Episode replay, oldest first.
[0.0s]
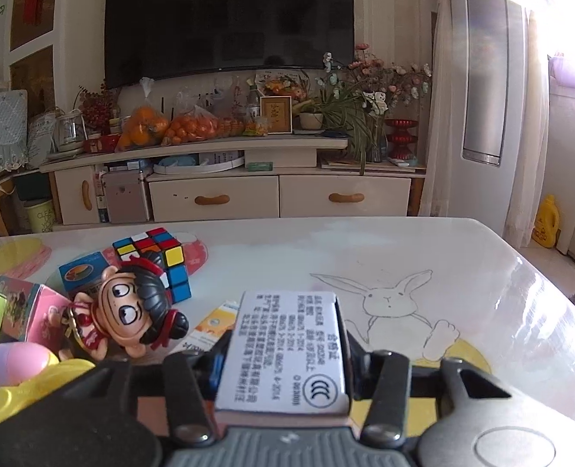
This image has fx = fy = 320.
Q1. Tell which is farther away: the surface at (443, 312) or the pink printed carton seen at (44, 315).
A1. The surface at (443, 312) is the farther one.

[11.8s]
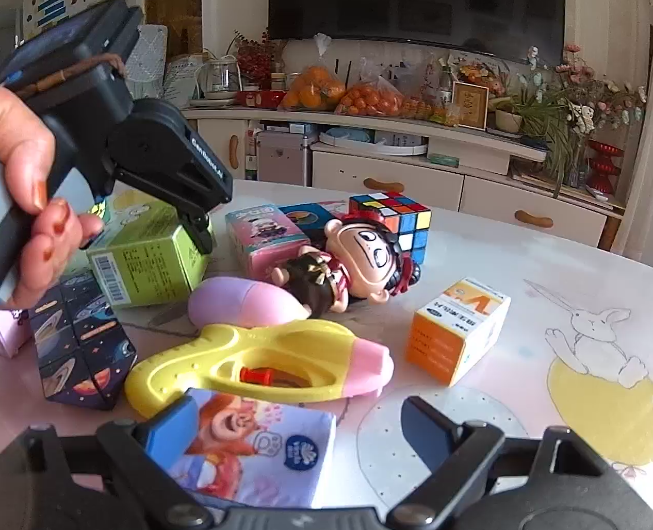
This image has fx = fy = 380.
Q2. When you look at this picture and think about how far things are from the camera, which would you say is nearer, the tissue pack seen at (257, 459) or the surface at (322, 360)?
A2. I'd say the tissue pack seen at (257, 459).

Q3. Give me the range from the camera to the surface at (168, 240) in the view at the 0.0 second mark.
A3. Close to 9.6 inches.

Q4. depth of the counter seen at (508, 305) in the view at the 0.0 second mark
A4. I'd estimate 9.2 inches.

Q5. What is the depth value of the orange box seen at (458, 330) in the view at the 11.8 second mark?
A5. Roughly 7.4 inches from the viewpoint.

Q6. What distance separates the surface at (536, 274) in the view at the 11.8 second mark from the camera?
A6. 12.5 inches or so.

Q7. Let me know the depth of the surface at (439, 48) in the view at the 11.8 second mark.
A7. About 49.7 inches.

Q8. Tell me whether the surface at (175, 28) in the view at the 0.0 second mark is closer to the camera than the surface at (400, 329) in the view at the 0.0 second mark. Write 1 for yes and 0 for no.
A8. 0

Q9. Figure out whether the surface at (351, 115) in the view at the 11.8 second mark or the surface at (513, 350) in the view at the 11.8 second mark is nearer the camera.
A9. It looks like the surface at (513, 350) in the view at the 11.8 second mark is nearer.

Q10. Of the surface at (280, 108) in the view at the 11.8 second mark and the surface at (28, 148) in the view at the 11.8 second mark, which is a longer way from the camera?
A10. The surface at (280, 108) in the view at the 11.8 second mark, it's more distant.

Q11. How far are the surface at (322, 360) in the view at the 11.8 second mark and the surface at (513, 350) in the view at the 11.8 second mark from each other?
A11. Around 5.4 inches, point to point.

